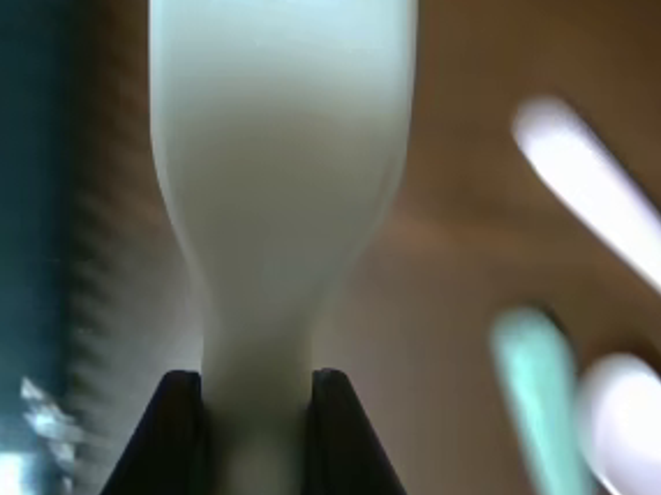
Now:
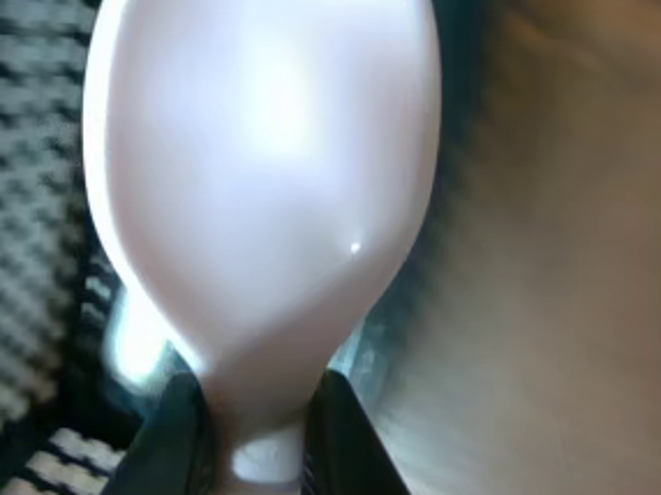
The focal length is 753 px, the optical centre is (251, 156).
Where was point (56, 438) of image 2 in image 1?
out of view
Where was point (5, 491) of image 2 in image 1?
out of view
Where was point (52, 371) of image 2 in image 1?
out of view
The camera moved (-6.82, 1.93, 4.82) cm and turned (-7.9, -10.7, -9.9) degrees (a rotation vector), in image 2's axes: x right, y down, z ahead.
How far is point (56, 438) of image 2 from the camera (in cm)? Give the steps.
Match in image 1: out of view, so can't triangulate
Depth ≈ 27.1 cm
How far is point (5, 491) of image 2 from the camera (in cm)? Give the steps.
Match in image 1: out of view, so can't triangulate
Depth ≈ 24.2 cm
